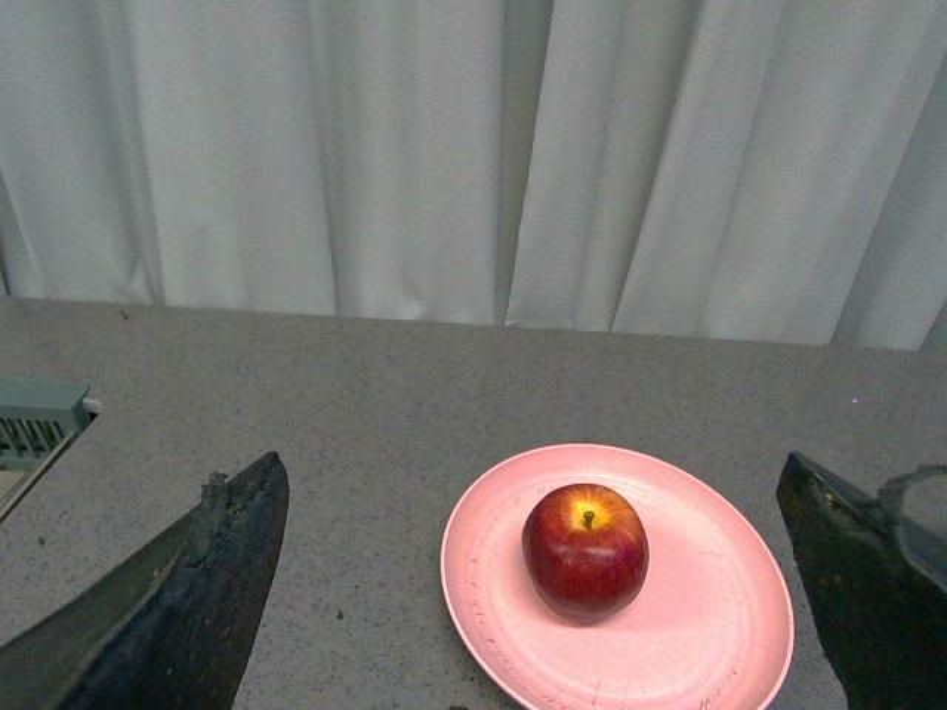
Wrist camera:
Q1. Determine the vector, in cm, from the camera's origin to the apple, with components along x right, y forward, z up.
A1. (6.6, 35.1, -10.1)

